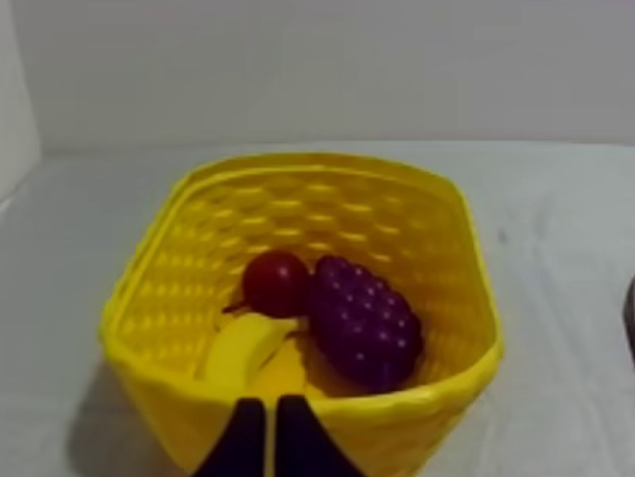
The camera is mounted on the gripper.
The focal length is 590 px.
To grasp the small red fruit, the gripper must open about 4.3 cm.
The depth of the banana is 36.5 cm.
